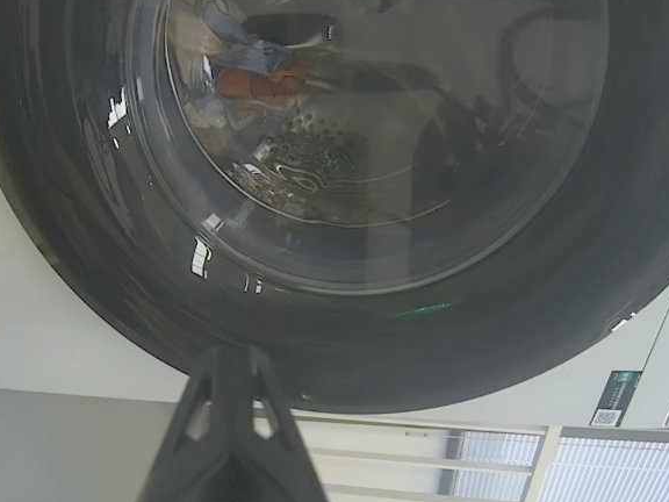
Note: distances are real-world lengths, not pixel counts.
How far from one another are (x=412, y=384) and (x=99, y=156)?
26.7 cm

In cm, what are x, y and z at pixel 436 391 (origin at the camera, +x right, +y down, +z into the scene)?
(7.1, 10.1, 41.9)

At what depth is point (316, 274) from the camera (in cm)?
41.7

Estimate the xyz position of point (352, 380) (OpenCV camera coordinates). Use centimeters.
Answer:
(1.2, 9.5, 42.0)

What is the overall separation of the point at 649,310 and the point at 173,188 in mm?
350

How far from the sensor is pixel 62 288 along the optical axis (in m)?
0.45

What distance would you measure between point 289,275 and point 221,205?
73 mm

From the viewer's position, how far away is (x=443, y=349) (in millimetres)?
413

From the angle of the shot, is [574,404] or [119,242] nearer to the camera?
[119,242]

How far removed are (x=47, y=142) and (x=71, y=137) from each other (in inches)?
0.61

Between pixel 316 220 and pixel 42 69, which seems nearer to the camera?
pixel 42 69

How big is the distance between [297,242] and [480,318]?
13.7cm

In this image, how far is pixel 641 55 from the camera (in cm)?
33.1

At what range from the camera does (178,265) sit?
15.38 inches

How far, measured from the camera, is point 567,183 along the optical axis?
372 millimetres

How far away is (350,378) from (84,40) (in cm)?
28.7

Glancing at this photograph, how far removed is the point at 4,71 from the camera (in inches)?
12.29

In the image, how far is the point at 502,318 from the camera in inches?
15.88

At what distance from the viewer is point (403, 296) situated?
410mm

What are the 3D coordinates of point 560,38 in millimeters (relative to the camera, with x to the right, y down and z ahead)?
(127, -120, 346)
